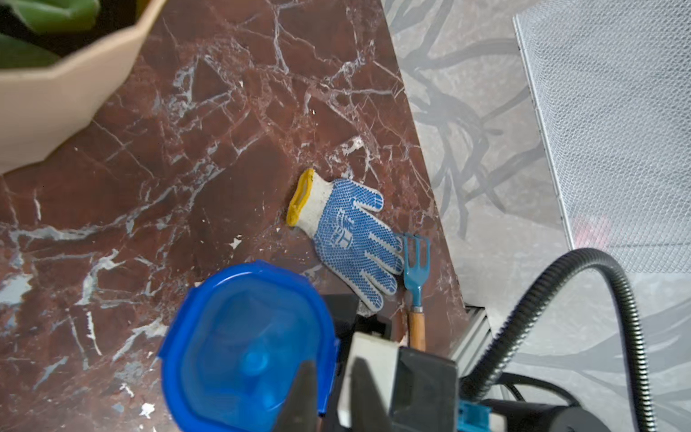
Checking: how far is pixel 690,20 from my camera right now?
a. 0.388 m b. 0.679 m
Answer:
a
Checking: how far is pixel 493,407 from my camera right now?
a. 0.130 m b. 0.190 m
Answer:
b
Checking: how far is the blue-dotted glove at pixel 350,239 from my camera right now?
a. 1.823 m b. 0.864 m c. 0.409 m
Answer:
c
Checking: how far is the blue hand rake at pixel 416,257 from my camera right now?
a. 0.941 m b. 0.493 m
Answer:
b
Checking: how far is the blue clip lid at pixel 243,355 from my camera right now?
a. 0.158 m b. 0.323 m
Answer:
a
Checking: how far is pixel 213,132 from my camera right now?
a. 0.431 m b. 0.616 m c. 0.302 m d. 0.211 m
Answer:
c
